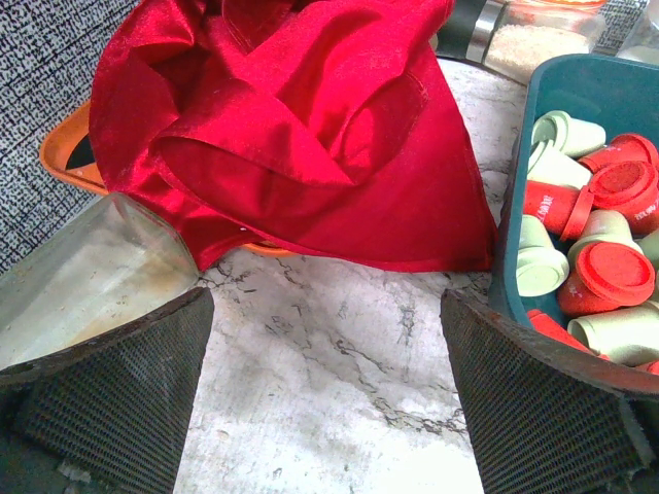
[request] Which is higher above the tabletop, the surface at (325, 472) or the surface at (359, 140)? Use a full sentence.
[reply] Of the surface at (325, 472) and the surface at (359, 140), the surface at (359, 140) is higher.
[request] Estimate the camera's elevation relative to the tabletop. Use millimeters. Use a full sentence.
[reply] The camera is 213 mm above the tabletop.
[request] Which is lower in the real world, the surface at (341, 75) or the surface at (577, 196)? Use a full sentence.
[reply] Of the surface at (341, 75) and the surface at (577, 196), the surface at (577, 196) is lower.
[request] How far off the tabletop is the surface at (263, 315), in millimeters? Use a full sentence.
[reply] The surface at (263, 315) is 0 mm above the tabletop.
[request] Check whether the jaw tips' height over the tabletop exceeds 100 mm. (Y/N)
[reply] N
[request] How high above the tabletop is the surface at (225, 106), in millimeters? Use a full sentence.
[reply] The surface at (225, 106) is 73 mm above the tabletop.
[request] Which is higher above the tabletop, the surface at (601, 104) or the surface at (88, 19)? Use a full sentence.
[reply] The one that's higher is the surface at (88, 19).
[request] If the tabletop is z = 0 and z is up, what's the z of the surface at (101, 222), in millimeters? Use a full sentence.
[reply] The surface at (101, 222) is 44 mm above the tabletop.
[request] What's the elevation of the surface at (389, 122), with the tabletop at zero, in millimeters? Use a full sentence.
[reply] Measured up from the tabletop, the surface at (389, 122) is at 40 mm.
